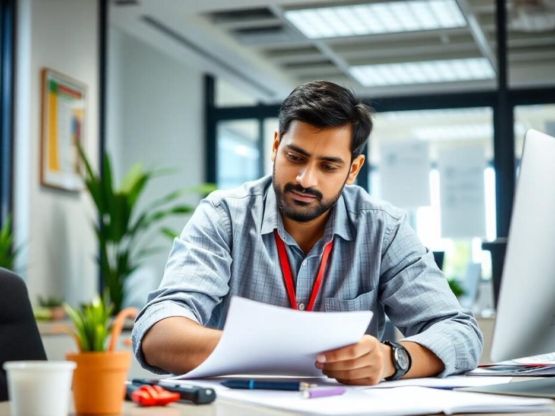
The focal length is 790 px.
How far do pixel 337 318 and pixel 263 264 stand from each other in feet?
2.24

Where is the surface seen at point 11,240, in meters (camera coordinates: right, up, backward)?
(-1.34, -0.16, -3.99)

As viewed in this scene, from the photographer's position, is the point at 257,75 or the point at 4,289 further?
the point at 257,75

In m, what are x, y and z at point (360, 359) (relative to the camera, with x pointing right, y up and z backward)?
(0.12, -0.23, -1.18)

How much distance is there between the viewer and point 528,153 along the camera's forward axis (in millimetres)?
1130

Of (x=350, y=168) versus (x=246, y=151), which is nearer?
(x=350, y=168)

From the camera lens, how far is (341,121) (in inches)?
67.5

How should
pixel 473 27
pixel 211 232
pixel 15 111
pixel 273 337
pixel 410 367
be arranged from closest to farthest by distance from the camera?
pixel 273 337 → pixel 410 367 → pixel 211 232 → pixel 15 111 → pixel 473 27

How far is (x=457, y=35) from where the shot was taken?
5799mm

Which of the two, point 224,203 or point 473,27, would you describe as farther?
point 473,27

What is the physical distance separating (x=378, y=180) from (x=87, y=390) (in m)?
5.04

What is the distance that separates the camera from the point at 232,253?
1732 mm

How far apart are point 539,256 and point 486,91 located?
182 inches

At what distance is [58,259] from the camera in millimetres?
4577

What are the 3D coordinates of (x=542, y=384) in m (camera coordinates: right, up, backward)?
(0.42, -0.28, -1.26)

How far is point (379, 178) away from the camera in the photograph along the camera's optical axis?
19.1 feet

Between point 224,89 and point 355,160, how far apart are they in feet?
16.5

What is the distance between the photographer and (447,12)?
520 centimetres

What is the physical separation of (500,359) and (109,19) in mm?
4580

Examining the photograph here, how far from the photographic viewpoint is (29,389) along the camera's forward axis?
0.80 metres

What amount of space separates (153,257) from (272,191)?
4.87 metres

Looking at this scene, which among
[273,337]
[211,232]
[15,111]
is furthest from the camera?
[15,111]

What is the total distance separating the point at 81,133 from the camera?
4.79 m
